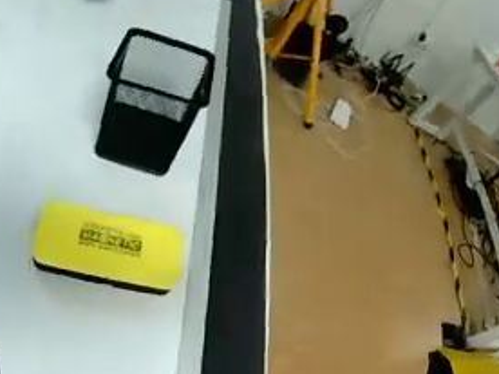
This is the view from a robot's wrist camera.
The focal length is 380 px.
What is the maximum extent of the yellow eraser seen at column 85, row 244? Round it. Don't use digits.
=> Eleven centimetres.
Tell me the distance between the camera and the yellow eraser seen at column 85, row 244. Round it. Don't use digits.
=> Twenty-six centimetres.
